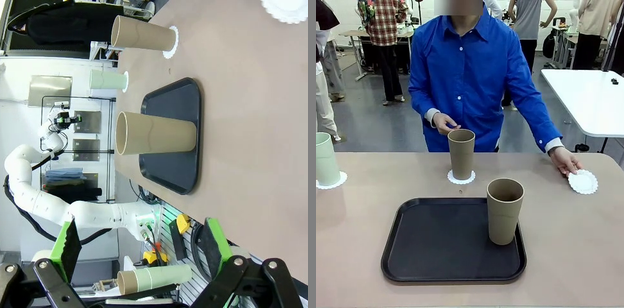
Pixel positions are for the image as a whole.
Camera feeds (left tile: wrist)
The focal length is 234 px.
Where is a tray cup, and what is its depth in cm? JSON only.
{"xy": [154, 134], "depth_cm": 43.9}
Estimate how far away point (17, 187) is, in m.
0.905
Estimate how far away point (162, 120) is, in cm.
45.5
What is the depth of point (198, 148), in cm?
46.5
